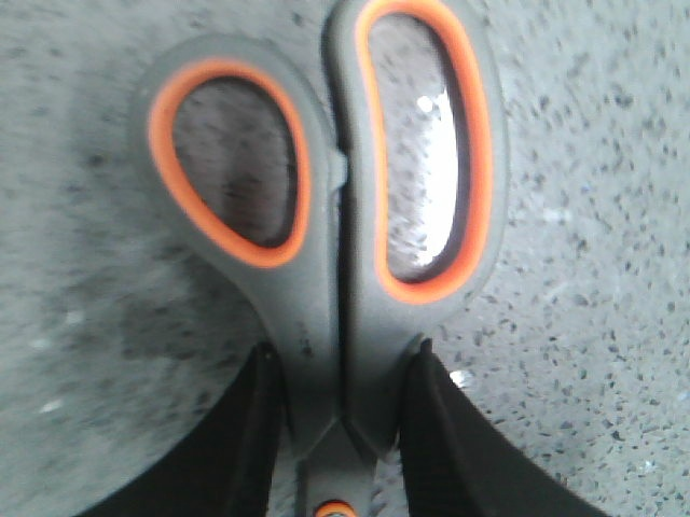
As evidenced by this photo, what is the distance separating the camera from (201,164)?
0.402ft

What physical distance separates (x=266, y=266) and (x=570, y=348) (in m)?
0.078

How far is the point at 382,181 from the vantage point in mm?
111

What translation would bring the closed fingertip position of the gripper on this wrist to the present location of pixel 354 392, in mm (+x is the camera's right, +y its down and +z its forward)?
(2, -2, -10)

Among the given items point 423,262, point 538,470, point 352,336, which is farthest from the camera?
point 423,262

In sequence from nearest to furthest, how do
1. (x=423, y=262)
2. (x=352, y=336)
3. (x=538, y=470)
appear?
1. (x=538, y=470)
2. (x=352, y=336)
3. (x=423, y=262)

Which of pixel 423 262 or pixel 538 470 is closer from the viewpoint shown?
pixel 538 470

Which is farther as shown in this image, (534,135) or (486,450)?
(534,135)

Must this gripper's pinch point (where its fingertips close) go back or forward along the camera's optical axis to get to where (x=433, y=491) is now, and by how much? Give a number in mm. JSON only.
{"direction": "back", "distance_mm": 33}

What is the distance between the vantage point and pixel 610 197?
0.412ft

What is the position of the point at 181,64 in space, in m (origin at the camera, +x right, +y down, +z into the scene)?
(-0.034, -0.036, 0.111)

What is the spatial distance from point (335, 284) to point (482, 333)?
44mm

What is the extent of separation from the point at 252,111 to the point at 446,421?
78 mm

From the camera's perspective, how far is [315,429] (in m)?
0.106

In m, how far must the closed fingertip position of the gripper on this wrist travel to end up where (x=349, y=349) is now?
0.016

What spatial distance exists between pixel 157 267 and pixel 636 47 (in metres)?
0.121

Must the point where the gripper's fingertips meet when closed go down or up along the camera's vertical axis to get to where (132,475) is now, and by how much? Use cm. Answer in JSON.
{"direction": "down", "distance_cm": 2.6}

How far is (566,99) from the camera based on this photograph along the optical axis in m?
0.122

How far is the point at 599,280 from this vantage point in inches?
5.05

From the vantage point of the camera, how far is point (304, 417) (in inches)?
4.15

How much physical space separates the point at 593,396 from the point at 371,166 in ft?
0.266

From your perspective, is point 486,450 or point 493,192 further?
point 493,192

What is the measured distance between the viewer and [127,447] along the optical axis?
13.2 centimetres

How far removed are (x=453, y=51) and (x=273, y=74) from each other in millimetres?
39

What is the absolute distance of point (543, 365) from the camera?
131mm

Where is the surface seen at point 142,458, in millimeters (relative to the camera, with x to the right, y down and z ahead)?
(-50, 55, 133)

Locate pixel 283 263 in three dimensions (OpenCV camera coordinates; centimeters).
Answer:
(-1.2, 0.5, 10.4)
